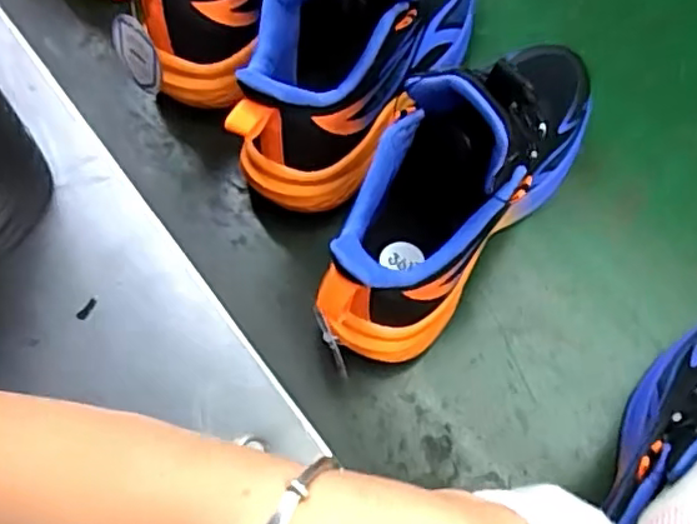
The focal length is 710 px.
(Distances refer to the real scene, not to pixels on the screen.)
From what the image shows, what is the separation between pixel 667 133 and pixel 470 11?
0.536 feet

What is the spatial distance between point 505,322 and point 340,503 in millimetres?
221

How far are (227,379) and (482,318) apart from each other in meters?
0.162

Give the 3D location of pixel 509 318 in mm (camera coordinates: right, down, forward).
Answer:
(103, 36, 444)

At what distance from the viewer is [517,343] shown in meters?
0.436

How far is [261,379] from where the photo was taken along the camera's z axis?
410 mm

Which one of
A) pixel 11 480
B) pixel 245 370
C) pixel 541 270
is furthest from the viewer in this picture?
pixel 541 270

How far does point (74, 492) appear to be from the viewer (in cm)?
24.8

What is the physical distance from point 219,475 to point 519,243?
28.0 centimetres

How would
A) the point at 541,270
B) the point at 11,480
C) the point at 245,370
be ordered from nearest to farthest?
the point at 11,480 → the point at 245,370 → the point at 541,270

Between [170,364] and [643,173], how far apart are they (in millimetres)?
334

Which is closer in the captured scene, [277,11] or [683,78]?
[277,11]

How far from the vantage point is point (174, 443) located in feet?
0.879

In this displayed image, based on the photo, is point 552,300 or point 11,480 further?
point 552,300

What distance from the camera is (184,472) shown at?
0.834 feet

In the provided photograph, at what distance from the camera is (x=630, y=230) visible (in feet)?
1.530

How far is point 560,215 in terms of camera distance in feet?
1.550

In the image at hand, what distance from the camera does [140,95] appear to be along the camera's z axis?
1.687 ft

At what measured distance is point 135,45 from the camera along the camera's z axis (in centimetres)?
47.8

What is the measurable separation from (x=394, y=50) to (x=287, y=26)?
0.063m

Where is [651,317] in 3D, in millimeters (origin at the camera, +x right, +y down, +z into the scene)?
(194, 35, 438)

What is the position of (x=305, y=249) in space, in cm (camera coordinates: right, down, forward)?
(-2.7, -0.7, 46.7)
